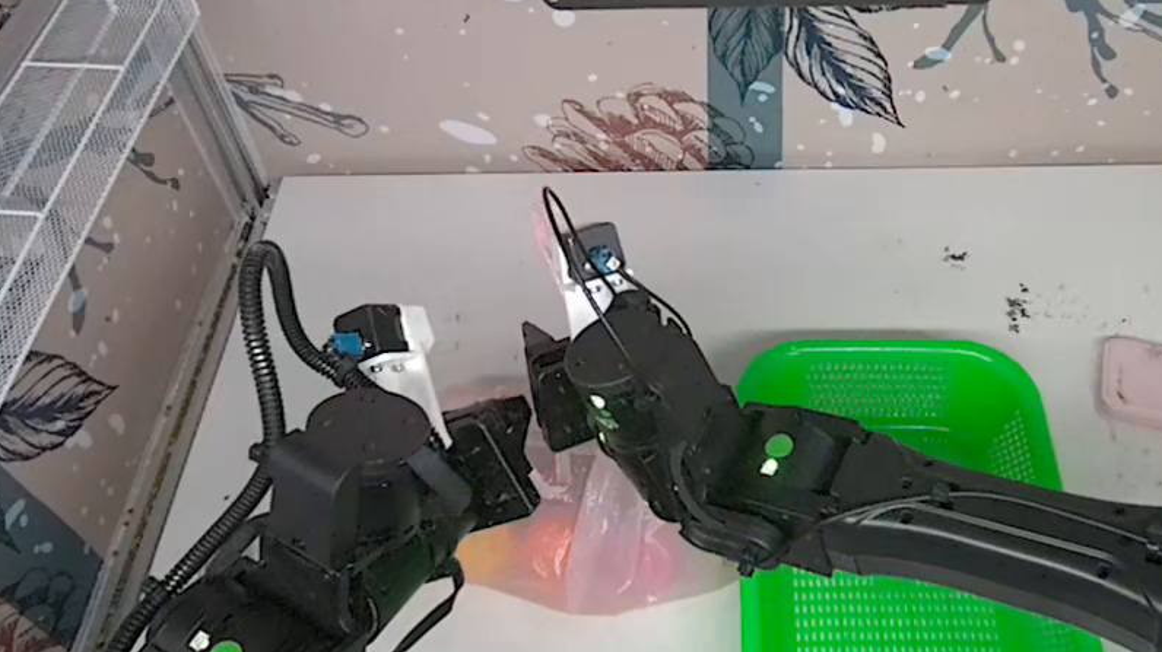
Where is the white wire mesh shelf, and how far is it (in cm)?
(70, 96), 88.9 cm
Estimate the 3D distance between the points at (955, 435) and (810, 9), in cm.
47.3
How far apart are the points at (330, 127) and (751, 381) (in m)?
0.608
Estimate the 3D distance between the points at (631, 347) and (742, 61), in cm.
69.1
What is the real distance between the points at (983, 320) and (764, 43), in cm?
38.4
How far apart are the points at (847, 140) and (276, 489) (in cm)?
89.2
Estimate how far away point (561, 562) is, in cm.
86.5
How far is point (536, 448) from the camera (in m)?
0.691
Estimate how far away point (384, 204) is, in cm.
125.6
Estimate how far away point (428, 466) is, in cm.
50.2
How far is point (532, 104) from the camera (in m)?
1.234
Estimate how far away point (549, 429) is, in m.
0.678
